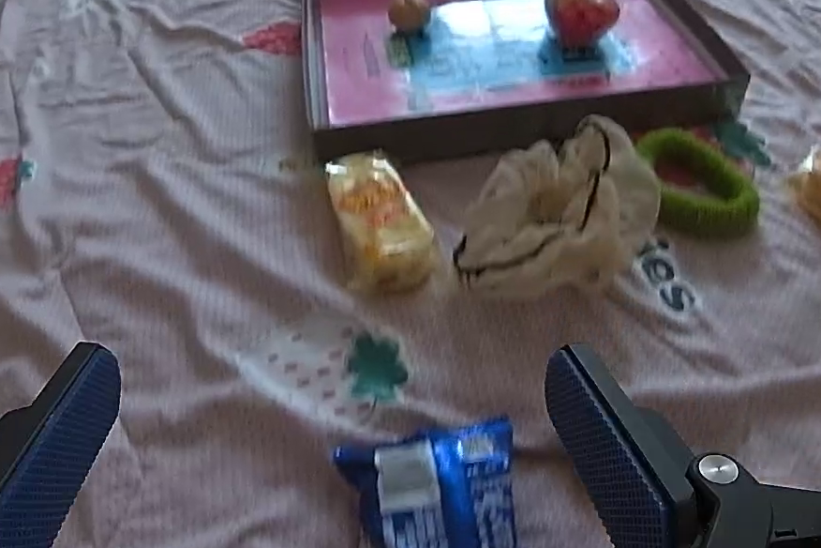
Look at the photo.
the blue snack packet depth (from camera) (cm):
18.5
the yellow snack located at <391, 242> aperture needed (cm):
4.0
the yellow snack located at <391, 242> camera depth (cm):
27.4
